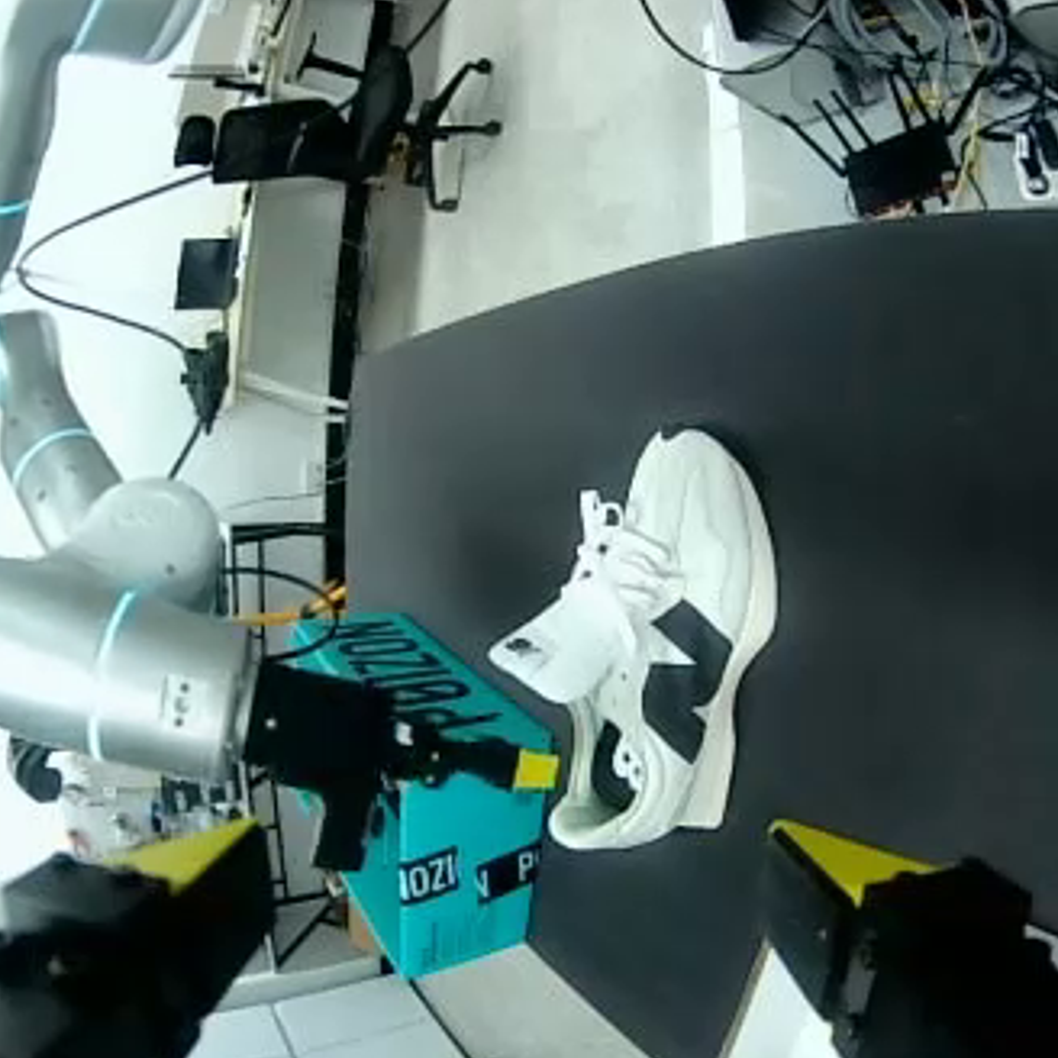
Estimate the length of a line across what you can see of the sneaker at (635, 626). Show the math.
Real size ≈ 28.4 cm
Opposite edges: (578, 846), (687, 431)
Apparent size = sqrt((687 - 578)^2 + (846 - 431)^2) = 429 px
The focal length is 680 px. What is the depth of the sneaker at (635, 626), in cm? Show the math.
Distance = focal length * real size / apparent size = 680 * 28.4 / 429 = 45.0 cm
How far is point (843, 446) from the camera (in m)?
0.366
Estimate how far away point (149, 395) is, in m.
2.788
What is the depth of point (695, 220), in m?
1.369
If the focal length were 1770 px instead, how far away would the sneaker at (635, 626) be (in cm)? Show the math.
Distance = focal length * real size / apparent size = 1770 * 28.4 / 429 = 117.2 cm
